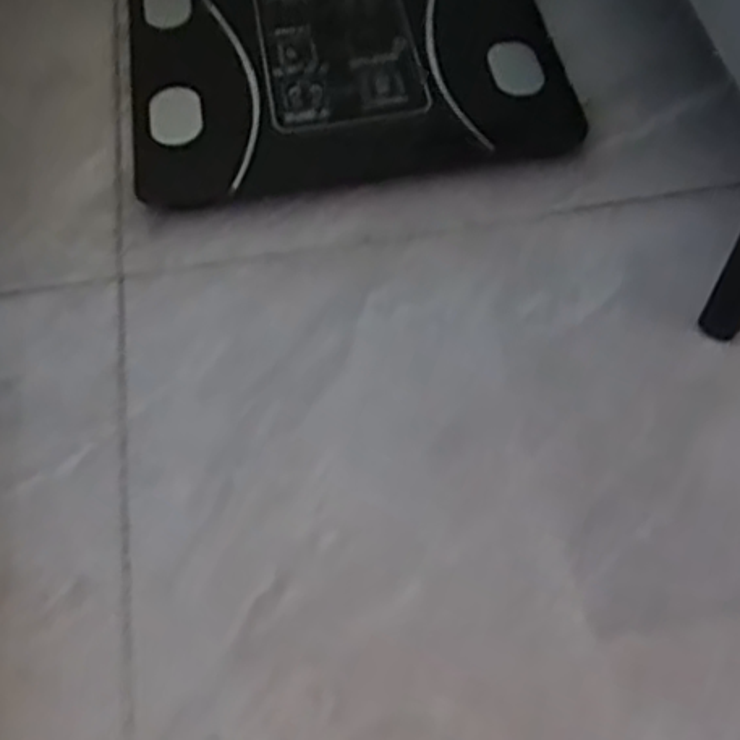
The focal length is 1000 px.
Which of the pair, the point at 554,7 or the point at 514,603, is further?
the point at 554,7

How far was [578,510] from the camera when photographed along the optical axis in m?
0.461

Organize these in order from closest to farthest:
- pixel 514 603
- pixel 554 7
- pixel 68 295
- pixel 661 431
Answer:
pixel 514 603 < pixel 661 431 < pixel 68 295 < pixel 554 7

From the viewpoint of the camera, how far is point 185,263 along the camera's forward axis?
1.834 feet

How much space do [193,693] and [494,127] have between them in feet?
1.161

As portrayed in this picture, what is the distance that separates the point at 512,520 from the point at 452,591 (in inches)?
1.70

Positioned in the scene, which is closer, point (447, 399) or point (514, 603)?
point (514, 603)

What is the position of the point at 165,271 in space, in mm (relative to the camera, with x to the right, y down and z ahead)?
(-114, -55, 557)

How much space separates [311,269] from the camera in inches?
21.71

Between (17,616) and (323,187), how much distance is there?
0.932 ft

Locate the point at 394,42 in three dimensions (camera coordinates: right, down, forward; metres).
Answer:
(0.015, -0.200, 0.604)

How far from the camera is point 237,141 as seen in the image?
1.892 feet

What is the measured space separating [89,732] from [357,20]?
433 millimetres

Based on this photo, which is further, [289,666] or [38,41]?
[38,41]

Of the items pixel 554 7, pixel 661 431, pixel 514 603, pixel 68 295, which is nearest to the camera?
pixel 514 603

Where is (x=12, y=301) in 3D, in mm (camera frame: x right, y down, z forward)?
(-197, -37, 551)

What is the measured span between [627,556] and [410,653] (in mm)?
107

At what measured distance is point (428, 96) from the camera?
588 millimetres

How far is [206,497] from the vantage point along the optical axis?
485mm

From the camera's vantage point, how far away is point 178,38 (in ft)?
2.050

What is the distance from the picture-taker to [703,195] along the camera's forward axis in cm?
56.0

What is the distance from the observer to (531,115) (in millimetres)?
587

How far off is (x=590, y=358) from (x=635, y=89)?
0.579ft
